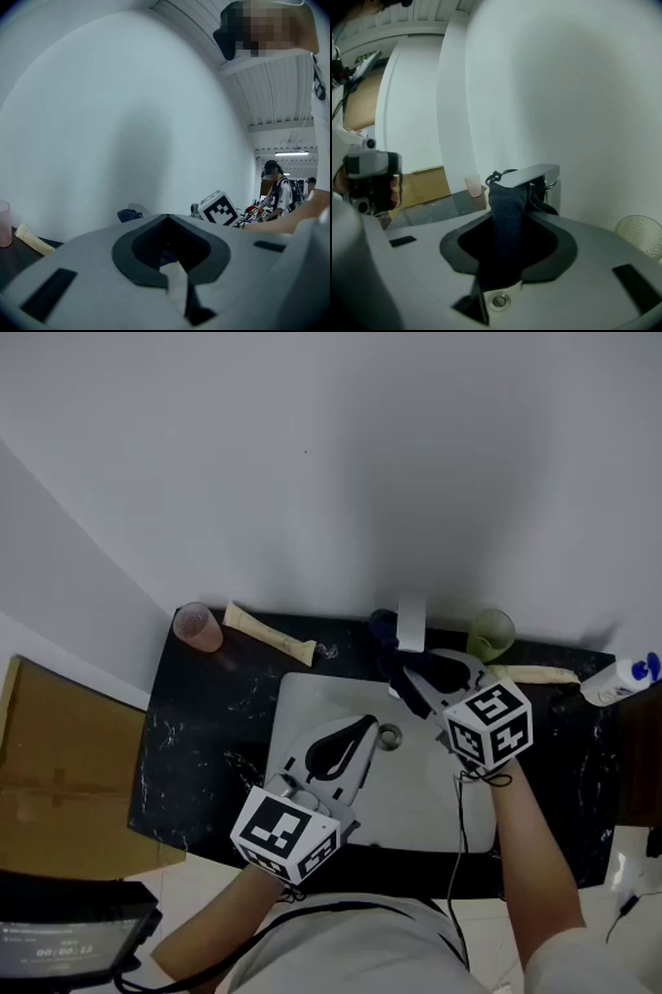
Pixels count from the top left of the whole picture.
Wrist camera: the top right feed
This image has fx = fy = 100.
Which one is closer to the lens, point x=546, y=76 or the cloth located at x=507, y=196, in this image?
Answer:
Between point x=546, y=76 and the cloth located at x=507, y=196, the one more in the foreground is the cloth located at x=507, y=196.
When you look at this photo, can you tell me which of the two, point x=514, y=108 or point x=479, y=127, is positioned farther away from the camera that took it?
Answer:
In this photo, of point x=514, y=108 and point x=479, y=127, the more distant one is point x=479, y=127.
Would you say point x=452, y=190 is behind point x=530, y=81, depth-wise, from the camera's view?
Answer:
Yes
